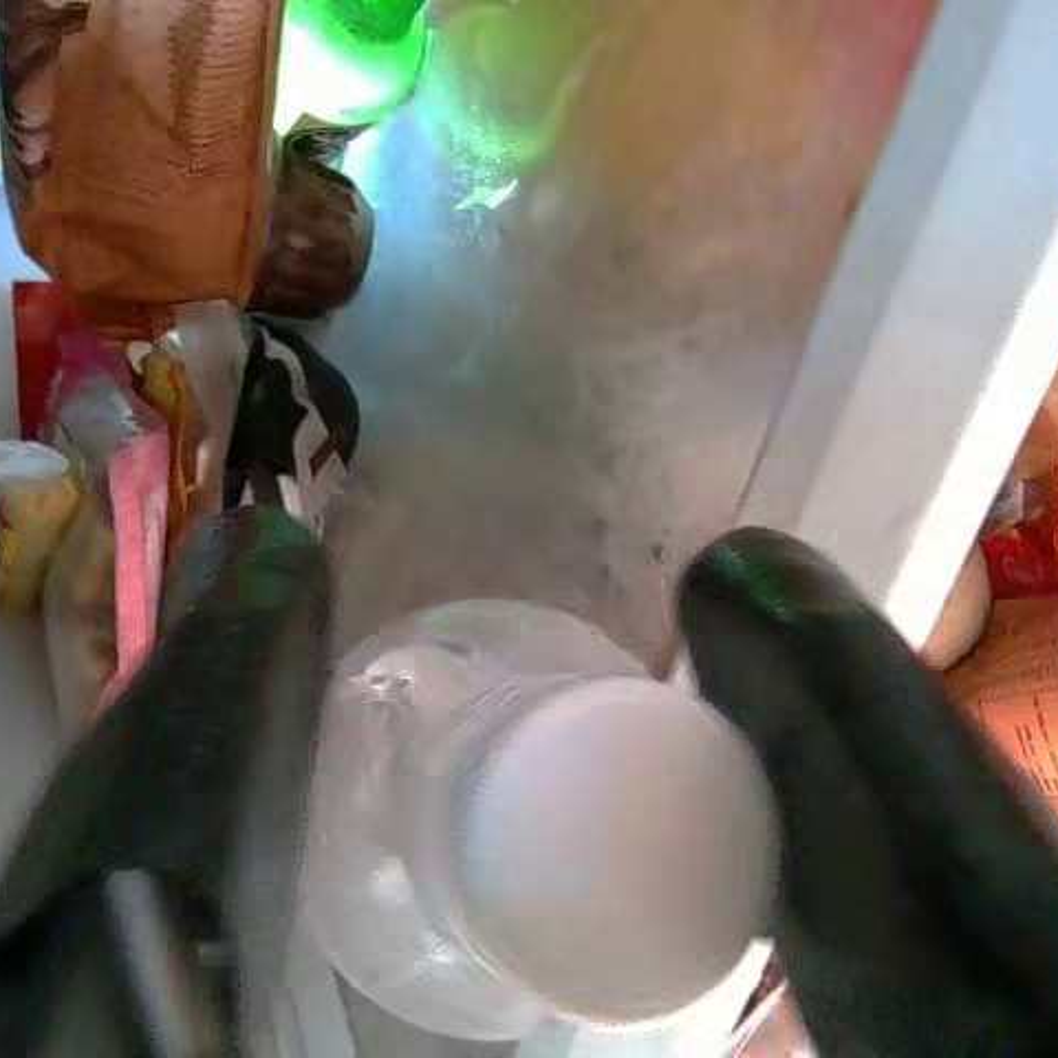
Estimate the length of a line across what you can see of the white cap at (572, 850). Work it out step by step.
Actual size ≈ 2.8 cm
Endpoints: (452, 850), (776, 850)
Apparent size = 776 − 452 = 324 px
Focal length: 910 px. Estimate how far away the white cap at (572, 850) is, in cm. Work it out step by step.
Depth = focal length × actual size / apparent size = 910 × 2.8 / 324 = 7.9 cm
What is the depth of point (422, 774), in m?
0.087
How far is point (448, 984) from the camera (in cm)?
9.7
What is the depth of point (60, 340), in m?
0.428
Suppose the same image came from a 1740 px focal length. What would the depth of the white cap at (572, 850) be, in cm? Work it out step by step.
Depth = focal length × actual size / apparent size = 1740 × 2.8 / 324 = 15.0 cm
